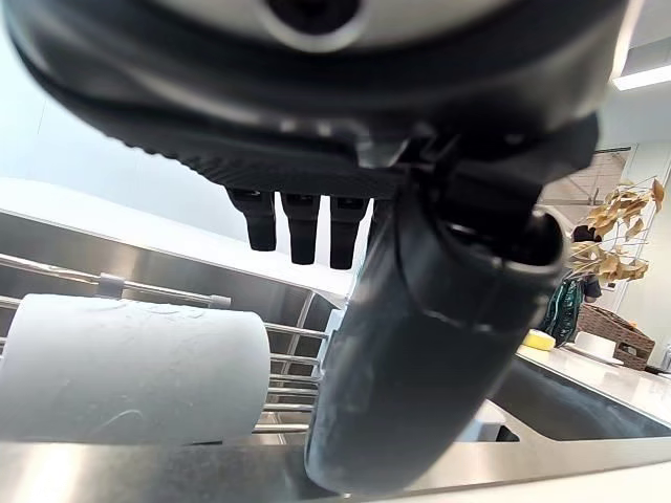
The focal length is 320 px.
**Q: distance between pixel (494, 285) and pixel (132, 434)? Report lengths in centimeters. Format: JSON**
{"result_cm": 16.6}

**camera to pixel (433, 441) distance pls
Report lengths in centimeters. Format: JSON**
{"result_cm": 6.7}

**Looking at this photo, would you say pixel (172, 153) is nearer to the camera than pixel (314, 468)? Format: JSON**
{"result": true}

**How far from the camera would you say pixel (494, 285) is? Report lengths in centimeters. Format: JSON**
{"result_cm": 4.9}

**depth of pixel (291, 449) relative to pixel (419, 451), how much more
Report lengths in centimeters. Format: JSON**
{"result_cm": 4.3}

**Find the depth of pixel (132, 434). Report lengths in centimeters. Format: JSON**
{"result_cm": 14.1}

